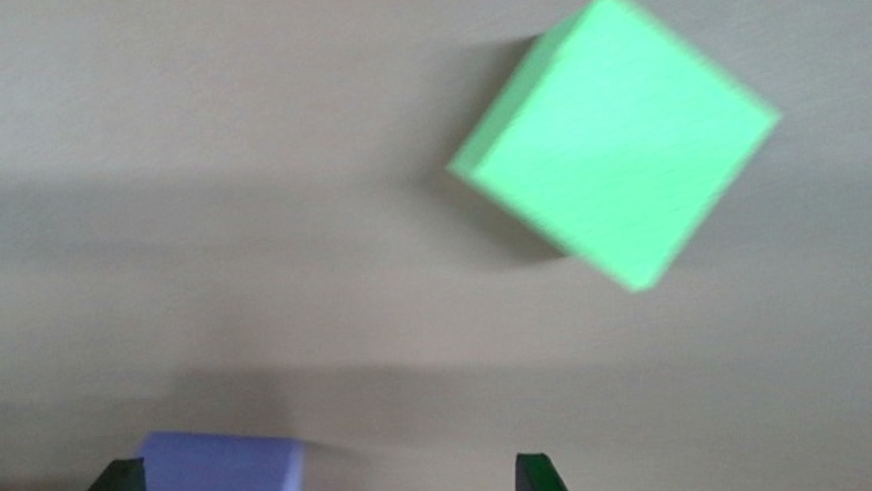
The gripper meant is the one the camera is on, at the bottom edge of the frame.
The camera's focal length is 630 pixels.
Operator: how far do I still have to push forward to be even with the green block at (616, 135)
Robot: Approximately 2.2 centimeters.
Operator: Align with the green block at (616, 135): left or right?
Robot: Hmm, right.
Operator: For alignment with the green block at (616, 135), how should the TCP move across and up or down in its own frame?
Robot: It's 8.0 centimeters to the right and 8.7 centimeters up in the gripper's frame.
